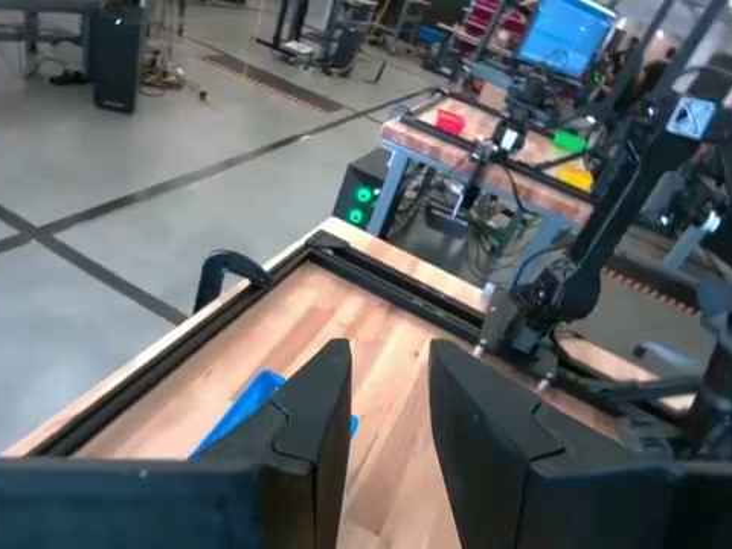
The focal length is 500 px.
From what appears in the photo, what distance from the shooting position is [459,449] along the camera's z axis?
83 mm

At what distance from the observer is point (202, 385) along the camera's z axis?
54.1cm

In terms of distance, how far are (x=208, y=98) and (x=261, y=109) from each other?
45.6 centimetres

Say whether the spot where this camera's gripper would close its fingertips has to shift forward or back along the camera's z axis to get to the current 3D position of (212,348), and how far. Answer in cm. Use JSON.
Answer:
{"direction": "forward", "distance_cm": 48.4}

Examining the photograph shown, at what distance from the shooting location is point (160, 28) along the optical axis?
4405 mm

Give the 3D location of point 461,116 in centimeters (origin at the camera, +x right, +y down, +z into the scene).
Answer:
(40.4, -67.2, 212.4)

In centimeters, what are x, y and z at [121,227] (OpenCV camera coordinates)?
(-112.8, -21.3, 223.0)

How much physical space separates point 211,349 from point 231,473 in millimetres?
588

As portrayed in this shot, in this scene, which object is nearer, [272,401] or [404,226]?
[272,401]

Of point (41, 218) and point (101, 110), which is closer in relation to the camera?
point (41, 218)

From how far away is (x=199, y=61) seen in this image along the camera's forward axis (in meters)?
4.85

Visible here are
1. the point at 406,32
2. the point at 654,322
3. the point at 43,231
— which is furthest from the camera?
the point at 406,32

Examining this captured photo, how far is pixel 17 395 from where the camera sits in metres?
1.38

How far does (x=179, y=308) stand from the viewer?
1.91 meters

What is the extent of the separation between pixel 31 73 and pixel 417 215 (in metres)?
2.85

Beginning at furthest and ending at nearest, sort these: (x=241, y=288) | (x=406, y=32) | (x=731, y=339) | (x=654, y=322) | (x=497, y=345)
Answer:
(x=406, y=32) → (x=654, y=322) → (x=497, y=345) → (x=241, y=288) → (x=731, y=339)

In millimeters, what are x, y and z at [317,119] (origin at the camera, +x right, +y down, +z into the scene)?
(-449, -1433, 4577)

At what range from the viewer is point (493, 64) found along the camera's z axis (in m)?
3.17

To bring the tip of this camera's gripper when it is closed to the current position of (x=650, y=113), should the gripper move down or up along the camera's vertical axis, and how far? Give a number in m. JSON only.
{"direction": "up", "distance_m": 0.205}

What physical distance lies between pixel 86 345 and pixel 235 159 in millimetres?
1942

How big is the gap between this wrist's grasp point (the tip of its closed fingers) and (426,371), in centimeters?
59.7

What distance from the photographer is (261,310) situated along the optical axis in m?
0.68

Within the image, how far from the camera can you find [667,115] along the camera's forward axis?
558mm

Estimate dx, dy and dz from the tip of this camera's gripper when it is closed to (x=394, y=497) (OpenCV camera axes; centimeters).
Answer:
(2.2, 21.0, 39.5)

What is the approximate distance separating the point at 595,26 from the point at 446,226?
4.412 ft

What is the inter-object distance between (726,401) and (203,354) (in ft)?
1.78

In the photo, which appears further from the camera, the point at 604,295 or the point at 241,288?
the point at 604,295
